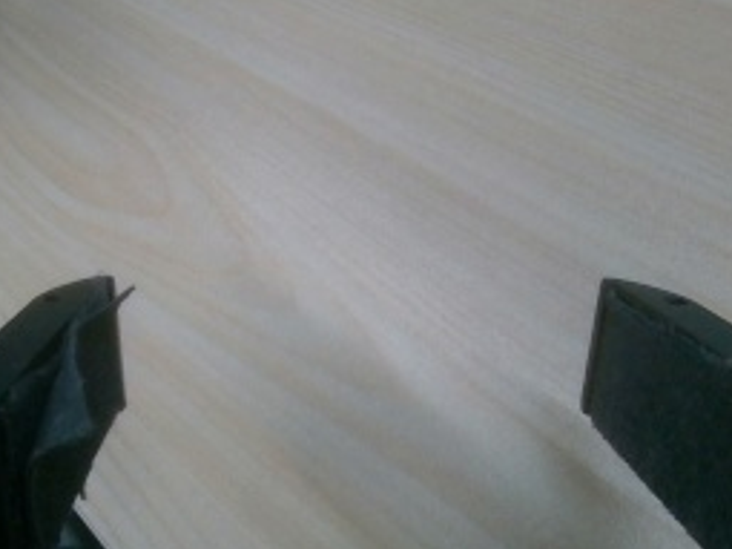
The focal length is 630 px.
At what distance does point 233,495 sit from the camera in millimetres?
128

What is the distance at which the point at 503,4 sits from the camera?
0.17 m

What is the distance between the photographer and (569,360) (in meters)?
0.13

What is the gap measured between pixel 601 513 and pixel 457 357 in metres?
0.04

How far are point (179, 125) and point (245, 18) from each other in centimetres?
4.2

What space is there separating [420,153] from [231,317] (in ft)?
0.20

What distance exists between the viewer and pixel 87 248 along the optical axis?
0.523 ft

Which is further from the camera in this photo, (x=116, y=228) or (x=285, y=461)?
(x=116, y=228)

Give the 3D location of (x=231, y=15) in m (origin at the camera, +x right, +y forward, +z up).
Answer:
(-0.042, 0.189, 0.080)

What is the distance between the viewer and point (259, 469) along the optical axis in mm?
129

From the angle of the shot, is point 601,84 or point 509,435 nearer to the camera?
point 509,435

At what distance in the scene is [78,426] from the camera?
7.4 cm

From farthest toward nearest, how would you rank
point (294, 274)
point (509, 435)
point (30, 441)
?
point (294, 274)
point (509, 435)
point (30, 441)

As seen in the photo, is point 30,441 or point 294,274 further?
point 294,274

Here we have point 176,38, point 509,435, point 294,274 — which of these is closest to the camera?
point 509,435

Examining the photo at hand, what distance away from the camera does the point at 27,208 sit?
0.17m

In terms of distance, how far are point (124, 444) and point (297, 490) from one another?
4.1cm

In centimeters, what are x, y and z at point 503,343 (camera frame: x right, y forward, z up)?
(2.8, 13.5, -1.4)

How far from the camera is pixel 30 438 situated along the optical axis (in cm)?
6.5

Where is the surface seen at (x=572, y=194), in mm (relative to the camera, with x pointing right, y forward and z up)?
(46, 148, 18)

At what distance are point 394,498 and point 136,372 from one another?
0.215ft

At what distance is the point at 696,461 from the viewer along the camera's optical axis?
7.9cm

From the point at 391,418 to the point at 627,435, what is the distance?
0.166 ft
